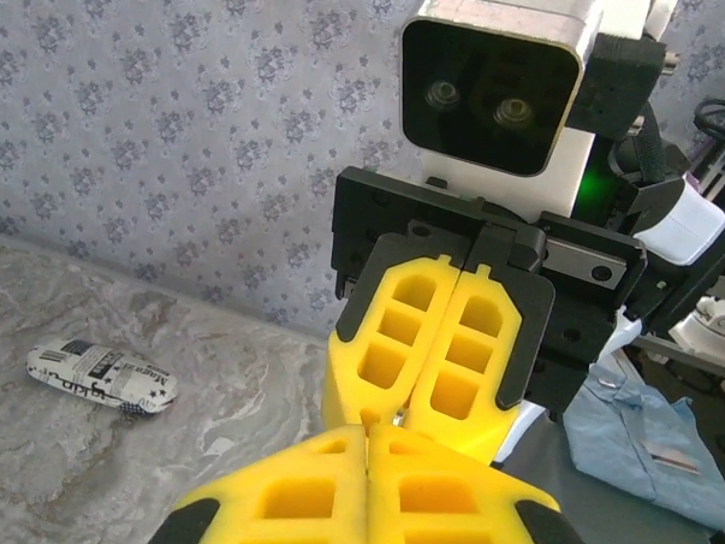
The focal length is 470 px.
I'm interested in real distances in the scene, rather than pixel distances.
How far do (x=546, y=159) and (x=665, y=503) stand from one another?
31.18 inches

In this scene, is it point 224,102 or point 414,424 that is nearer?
point 414,424

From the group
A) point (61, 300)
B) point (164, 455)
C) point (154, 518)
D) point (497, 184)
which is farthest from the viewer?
point (61, 300)

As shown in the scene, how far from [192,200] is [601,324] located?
679 millimetres

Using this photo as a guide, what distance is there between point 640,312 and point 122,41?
0.700m

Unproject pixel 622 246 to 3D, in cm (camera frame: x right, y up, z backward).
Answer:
(8.1, 0.8, -14.8)

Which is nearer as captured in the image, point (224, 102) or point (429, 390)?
point (429, 390)

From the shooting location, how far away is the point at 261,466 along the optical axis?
0.072m

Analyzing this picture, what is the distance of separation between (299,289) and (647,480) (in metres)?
0.616

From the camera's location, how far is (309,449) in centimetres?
7.8

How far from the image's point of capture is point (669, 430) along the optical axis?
86.2cm

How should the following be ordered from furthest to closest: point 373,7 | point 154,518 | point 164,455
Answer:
point 373,7, point 164,455, point 154,518

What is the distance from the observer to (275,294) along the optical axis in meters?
0.798

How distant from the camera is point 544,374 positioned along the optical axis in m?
0.166

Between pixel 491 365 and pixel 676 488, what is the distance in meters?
0.810

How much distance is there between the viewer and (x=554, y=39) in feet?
0.325

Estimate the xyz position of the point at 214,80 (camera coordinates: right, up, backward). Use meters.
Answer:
(-0.202, 0.262, -0.640)

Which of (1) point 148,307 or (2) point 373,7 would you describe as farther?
(1) point 148,307

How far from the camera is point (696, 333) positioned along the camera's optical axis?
47.30 inches

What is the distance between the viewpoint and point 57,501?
42.7 centimetres

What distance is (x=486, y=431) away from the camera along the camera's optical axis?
11.0cm

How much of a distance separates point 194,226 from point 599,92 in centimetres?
71.4

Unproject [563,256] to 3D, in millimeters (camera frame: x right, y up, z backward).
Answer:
(65, 5, -152)
